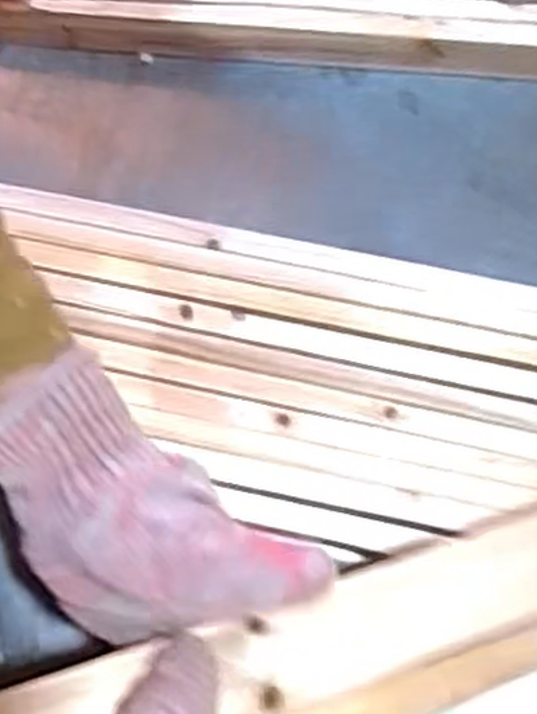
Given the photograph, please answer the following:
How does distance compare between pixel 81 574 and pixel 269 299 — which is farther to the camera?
pixel 269 299

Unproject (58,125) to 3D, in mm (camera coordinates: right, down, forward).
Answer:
(-129, -143, 585)

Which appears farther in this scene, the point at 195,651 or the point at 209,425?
the point at 209,425

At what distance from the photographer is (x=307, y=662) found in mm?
370

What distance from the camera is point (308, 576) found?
0.34 m

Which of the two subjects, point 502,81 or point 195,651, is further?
point 502,81

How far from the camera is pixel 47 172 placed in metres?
0.58

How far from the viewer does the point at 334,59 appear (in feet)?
1.93

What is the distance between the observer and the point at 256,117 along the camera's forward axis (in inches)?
23.13

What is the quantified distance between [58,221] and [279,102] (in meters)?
0.16

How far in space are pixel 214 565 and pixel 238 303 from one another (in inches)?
8.13

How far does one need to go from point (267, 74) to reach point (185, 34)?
0.191ft

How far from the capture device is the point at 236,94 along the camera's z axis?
0.59 meters

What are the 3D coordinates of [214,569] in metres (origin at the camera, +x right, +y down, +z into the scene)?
(-0.018, 0.073, 0.340)

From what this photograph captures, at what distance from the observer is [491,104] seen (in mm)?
584

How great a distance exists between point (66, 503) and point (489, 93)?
1.259ft

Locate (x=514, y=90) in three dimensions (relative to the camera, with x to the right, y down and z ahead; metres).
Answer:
(0.154, -0.166, 0.587)

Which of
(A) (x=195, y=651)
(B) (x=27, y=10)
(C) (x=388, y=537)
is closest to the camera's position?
(A) (x=195, y=651)

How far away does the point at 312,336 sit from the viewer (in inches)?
20.41

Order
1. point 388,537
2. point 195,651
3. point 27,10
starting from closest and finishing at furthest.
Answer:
1. point 195,651
2. point 388,537
3. point 27,10

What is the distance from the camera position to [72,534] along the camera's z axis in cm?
34.9

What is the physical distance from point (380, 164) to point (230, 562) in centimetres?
31.1

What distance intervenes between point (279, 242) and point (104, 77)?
0.583 feet
